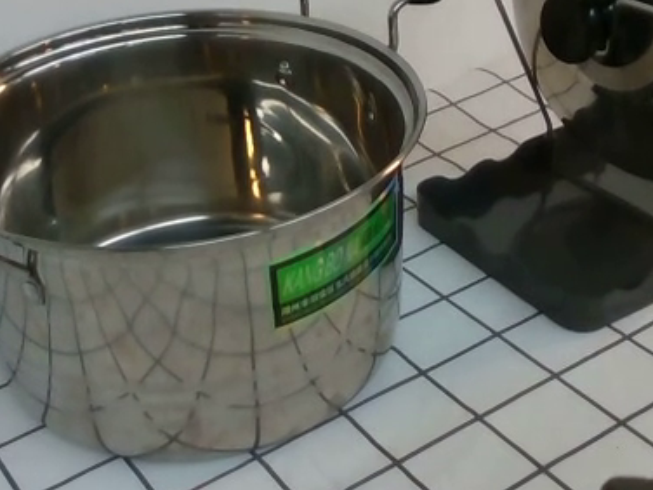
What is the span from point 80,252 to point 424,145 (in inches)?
14.12

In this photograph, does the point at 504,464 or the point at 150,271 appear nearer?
the point at 150,271

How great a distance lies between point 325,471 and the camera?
1.547ft

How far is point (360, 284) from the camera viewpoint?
46.5cm

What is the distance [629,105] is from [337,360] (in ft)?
0.765

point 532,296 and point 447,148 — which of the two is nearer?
point 532,296

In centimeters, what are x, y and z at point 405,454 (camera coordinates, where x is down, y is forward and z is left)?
(9.6, 47.8, -3.6)

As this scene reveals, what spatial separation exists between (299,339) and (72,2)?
0.251m

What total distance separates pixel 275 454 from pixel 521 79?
1.363 ft

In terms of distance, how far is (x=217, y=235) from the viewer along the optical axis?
2.019ft

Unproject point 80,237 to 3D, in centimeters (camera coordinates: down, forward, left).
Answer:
(-0.5, 59.2, 14.0)

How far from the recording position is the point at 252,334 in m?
0.440

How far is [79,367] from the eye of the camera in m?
0.458

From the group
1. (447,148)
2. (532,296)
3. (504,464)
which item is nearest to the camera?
(504,464)

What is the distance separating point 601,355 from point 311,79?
0.210 m

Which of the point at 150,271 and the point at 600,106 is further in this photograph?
the point at 600,106

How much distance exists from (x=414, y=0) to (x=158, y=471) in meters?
0.275

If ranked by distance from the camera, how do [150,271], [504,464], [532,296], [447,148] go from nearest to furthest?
1. [150,271]
2. [504,464]
3. [532,296]
4. [447,148]

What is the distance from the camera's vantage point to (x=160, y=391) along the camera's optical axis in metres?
0.453

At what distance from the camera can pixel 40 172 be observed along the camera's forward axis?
1.879 feet

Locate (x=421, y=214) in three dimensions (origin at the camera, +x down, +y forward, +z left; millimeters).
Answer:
(-18, 632, -56)

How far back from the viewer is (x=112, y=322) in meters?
0.432

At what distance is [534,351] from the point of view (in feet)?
1.755
